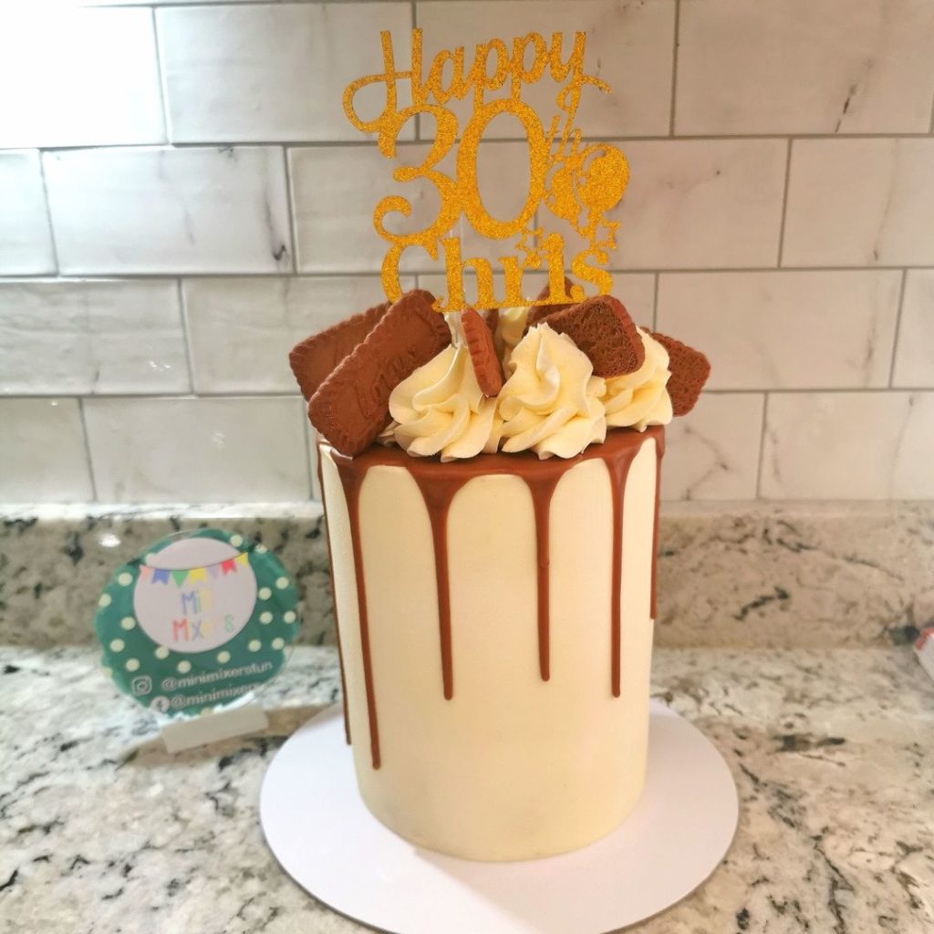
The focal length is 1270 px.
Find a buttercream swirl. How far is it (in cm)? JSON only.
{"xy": [551, 397], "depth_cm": 55.7}
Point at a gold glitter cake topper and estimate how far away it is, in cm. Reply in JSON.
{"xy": [551, 166], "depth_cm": 61.4}
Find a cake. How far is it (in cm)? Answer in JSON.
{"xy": [496, 561], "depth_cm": 56.4}
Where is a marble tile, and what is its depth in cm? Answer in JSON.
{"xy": [170, 210], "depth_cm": 74.3}
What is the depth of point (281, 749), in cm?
68.9
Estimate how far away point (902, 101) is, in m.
0.710
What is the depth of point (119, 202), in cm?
74.4
